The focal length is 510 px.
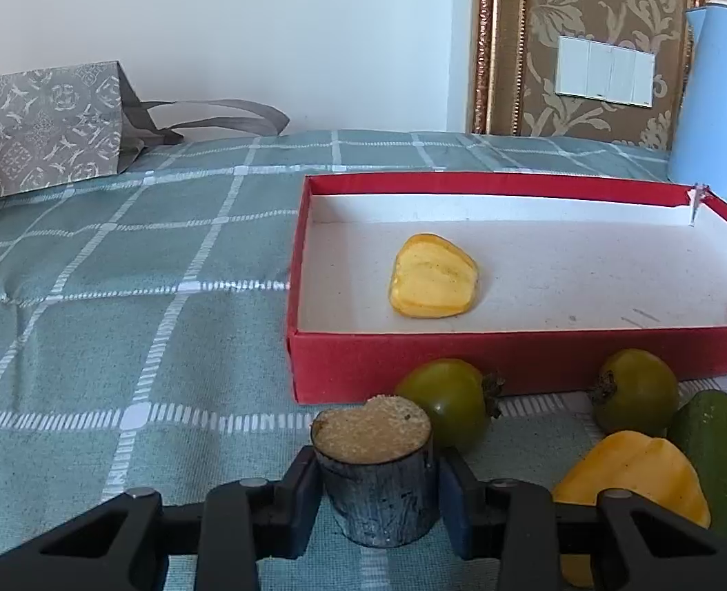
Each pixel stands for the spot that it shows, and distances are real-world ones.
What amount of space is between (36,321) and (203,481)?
0.166 meters

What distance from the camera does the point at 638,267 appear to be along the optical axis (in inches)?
11.94

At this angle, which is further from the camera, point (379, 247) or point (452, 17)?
point (452, 17)

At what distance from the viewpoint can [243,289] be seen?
28.2 cm

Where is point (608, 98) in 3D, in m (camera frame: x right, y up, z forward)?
(0.376, 0.315, 0.699)

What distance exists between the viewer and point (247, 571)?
6.7 cm

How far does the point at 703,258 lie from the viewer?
0.319m

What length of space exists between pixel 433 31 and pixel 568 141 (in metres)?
0.280

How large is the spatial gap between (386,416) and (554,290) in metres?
0.171

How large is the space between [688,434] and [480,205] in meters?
0.238

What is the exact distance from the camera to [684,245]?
0.337 meters

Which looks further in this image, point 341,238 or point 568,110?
point 568,110

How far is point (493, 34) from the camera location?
638 millimetres

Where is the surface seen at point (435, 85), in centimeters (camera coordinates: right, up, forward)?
(11.1, 33.4, 76.5)

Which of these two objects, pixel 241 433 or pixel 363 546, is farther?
pixel 241 433

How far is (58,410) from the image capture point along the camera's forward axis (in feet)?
0.629

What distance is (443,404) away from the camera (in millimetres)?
163
